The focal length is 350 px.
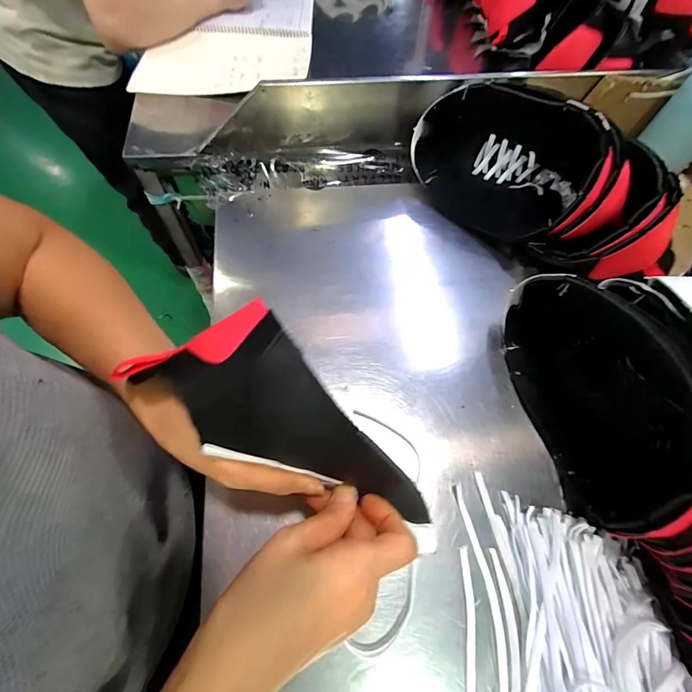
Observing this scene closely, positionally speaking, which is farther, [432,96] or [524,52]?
[524,52]

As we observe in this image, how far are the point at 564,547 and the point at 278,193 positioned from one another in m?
0.51

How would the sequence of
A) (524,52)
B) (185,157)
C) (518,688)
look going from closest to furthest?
(518,688) → (185,157) → (524,52)

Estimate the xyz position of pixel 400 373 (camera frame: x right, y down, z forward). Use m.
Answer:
(0.059, 0.030, 0.379)

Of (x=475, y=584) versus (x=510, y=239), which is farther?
(x=510, y=239)

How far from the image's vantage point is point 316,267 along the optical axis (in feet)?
1.42

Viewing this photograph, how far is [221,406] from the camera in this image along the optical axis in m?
0.19

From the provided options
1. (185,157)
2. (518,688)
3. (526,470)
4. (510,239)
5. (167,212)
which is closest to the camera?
(518,688)

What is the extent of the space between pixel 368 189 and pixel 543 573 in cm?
48.8

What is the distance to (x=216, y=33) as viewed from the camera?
0.65m

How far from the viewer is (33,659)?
0.14 metres

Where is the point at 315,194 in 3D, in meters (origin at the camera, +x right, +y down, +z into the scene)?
(-0.043, -0.216, 0.495)

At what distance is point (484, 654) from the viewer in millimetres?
276

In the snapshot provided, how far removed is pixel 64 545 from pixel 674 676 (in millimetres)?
404

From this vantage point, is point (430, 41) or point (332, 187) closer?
point (332, 187)

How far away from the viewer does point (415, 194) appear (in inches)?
19.77

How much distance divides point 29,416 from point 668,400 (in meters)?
0.46

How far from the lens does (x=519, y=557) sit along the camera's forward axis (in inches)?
11.68

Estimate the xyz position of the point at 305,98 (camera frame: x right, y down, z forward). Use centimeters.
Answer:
(-5.1, -30.9, 43.4)

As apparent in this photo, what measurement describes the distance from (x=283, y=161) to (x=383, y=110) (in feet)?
0.51

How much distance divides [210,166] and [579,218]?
491 millimetres

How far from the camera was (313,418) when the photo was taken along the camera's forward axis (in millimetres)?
201

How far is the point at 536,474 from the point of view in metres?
0.34
